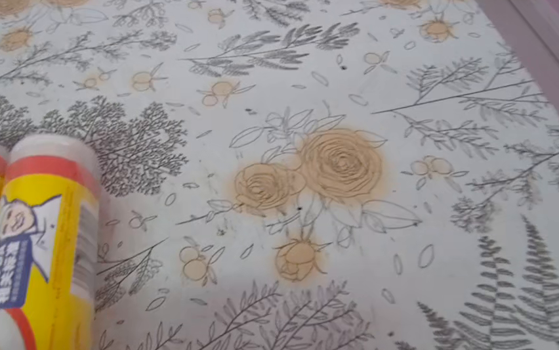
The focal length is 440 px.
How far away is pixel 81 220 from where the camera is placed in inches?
6.34

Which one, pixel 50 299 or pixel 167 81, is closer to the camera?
pixel 50 299

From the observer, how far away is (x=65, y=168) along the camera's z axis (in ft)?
0.552

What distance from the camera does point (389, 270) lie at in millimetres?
195

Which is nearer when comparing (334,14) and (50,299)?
(50,299)

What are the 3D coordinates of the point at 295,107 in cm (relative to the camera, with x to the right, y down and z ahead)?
(0.7, -3.3, 25.1)

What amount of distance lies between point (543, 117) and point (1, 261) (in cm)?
26.3

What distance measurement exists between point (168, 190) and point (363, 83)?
12.5 centimetres

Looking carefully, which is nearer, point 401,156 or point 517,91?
point 401,156

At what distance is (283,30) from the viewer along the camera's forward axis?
11.42 inches

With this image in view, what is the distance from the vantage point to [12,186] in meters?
0.160

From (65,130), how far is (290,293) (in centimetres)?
14.6

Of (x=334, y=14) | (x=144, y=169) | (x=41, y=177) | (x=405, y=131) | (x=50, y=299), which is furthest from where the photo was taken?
(x=334, y=14)

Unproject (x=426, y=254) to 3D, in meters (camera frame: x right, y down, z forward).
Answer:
(0.061, 0.033, 0.202)

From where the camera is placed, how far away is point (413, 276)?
0.639 feet

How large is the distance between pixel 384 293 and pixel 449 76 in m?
0.135

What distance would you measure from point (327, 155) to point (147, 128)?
0.095m

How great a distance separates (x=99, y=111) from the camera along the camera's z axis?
23.9cm

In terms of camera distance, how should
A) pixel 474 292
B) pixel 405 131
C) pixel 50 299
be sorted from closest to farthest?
pixel 50 299
pixel 474 292
pixel 405 131

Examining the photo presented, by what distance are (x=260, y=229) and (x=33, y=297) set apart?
0.331 feet

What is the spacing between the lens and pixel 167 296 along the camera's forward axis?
0.179 metres

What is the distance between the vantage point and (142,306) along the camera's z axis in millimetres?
175

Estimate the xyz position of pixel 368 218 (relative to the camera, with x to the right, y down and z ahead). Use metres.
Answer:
(0.039, 0.019, 0.211)
